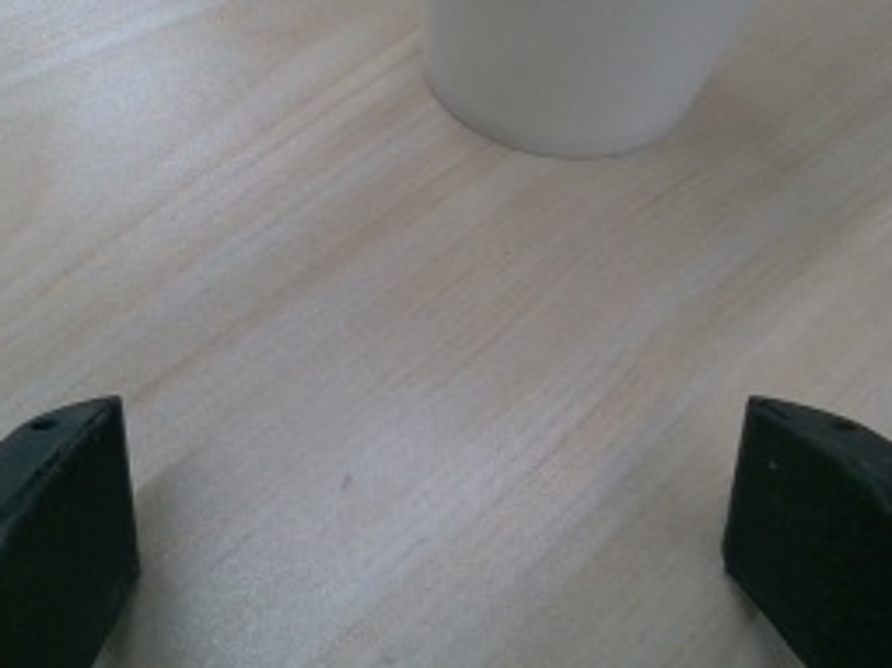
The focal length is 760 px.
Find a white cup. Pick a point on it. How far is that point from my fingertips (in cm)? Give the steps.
Where the fingertips would meet: pixel (421, 442), depth ≈ 11.4 cm
White cup: pixel (575, 61), depth ≈ 12.5 cm
Forward = object depth - fingertip depth = 12.5 - 11.4 = 1.1 cm
Right of the fingertips ≈ 2.7 cm
Down from the fingertips ≈ -6.2 cm
Total distance = sqrt(forward^2 + right^2 + down^2) = sqrt(1.1^2 + 2.7^2 + (-6.2)^2) = 6.9 cm
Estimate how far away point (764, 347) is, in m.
0.121
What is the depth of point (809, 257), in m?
0.130
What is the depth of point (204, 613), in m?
0.101
